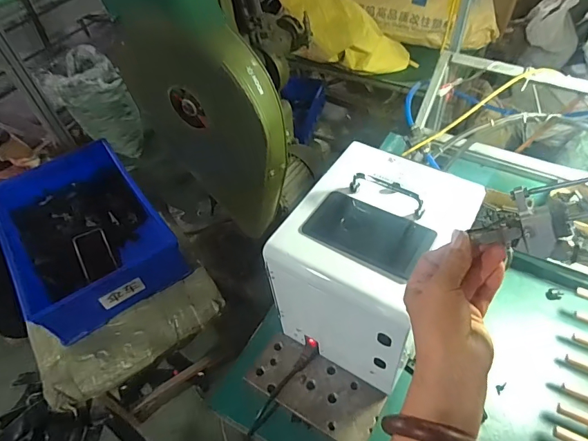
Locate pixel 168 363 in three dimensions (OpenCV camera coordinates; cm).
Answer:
(-48.1, 56.4, 160.5)

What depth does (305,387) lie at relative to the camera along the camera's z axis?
2.201ft

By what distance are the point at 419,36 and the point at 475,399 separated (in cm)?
141.4

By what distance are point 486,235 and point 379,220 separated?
8.37 inches

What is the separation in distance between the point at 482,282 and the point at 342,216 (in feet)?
0.771

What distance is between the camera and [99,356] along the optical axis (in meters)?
1.000

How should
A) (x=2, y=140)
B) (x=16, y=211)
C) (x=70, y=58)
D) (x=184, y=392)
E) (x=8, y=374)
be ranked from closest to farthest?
(x=16, y=211)
(x=184, y=392)
(x=8, y=374)
(x=2, y=140)
(x=70, y=58)

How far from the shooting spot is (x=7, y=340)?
169.7cm

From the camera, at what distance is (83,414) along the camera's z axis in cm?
153.3

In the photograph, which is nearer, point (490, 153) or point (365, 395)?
point (365, 395)

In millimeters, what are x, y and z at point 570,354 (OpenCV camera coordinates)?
(498, 240, 681)

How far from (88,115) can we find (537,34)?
8.612 ft

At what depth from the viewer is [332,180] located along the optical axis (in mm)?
603

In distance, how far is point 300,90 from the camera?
7.834 ft

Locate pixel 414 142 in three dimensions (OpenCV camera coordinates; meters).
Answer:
(0.261, -0.165, 0.855)

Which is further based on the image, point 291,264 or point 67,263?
point 67,263

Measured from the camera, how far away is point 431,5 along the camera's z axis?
53.55 inches

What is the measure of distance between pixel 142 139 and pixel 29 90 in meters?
0.575

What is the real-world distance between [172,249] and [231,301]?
27.83 inches

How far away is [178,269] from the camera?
1109 mm

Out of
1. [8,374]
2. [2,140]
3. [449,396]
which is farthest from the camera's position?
[2,140]

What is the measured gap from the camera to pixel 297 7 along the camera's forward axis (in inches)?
52.39

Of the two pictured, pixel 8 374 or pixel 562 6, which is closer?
pixel 8 374
